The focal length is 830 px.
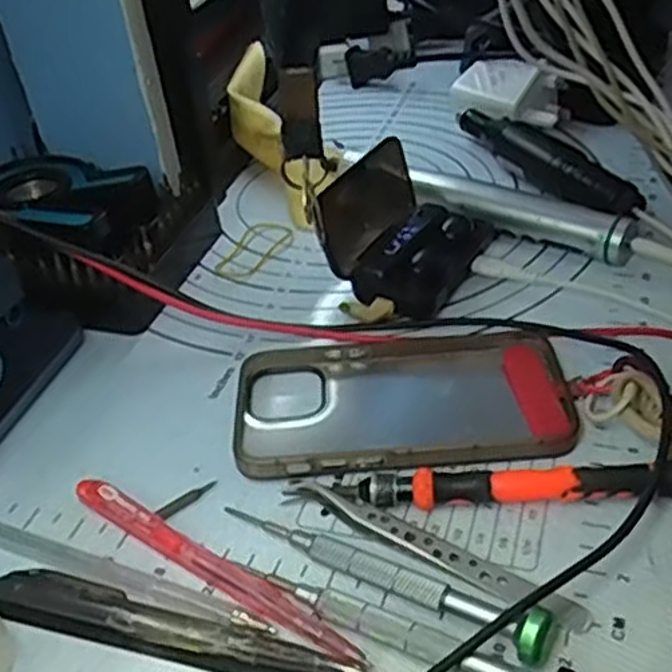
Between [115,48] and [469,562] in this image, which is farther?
[115,48]

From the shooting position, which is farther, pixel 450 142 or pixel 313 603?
pixel 450 142

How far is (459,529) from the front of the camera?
0.963ft

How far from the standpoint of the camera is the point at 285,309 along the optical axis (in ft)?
1.338

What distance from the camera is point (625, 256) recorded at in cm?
40.8

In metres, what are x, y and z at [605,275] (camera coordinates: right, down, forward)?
(0.133, -0.030, 0.409)

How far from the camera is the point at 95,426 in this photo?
0.357 meters

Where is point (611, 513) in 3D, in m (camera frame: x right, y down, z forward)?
(0.097, 0.063, 0.290)

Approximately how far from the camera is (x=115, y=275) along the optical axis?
15.23 inches

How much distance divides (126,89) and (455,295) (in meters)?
0.200

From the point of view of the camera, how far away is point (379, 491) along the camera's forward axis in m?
0.297

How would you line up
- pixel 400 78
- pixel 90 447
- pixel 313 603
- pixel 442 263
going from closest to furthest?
pixel 313 603
pixel 90 447
pixel 442 263
pixel 400 78

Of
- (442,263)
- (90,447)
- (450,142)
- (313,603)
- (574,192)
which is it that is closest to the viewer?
(313,603)

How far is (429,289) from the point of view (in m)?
0.383

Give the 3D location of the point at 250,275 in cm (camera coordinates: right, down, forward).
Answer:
(-4.4, -3.2, 43.7)

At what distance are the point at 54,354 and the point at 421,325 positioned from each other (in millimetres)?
169

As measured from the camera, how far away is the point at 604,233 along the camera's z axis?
0.401 meters

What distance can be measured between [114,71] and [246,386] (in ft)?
0.611

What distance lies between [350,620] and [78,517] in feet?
0.381

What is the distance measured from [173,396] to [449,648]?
0.571 feet

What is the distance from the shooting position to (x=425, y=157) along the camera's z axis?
53.3 cm

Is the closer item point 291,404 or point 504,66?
point 291,404

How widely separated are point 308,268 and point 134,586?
0.200 meters
